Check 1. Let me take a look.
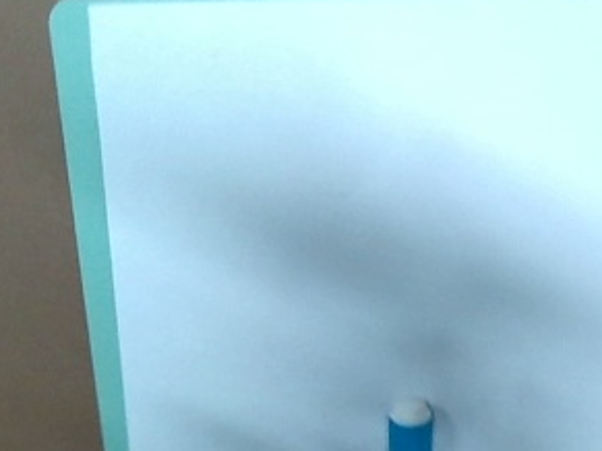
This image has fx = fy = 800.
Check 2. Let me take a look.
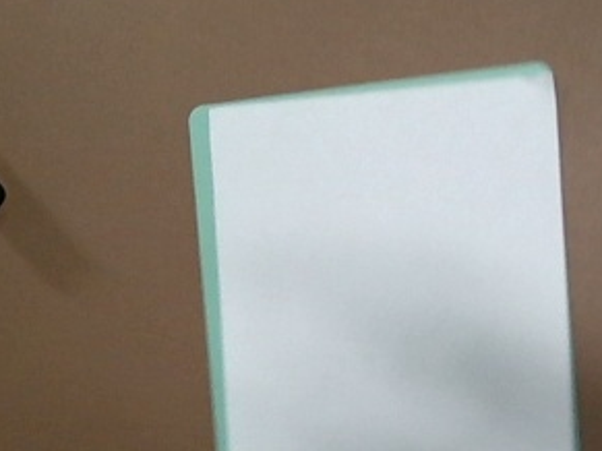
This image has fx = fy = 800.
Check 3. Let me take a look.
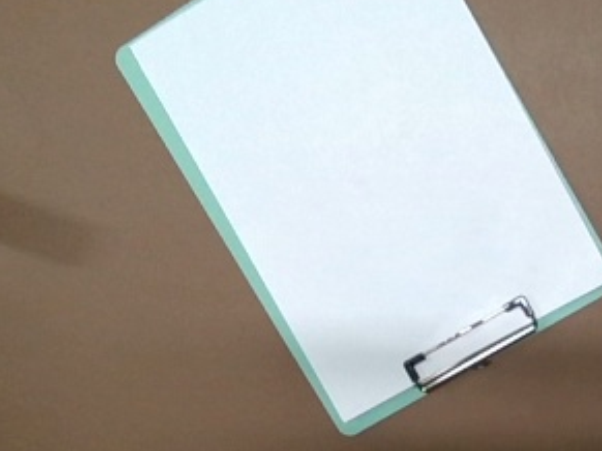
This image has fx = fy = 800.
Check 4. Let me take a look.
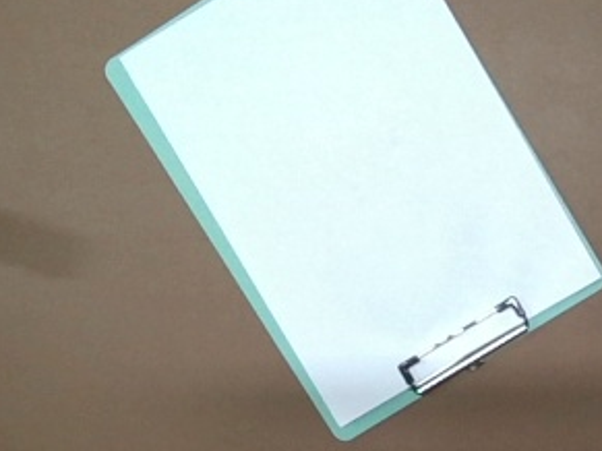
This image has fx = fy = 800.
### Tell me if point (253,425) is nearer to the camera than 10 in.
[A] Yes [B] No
B

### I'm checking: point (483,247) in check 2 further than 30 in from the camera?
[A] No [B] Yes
A

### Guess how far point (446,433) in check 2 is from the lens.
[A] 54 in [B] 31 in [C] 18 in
C

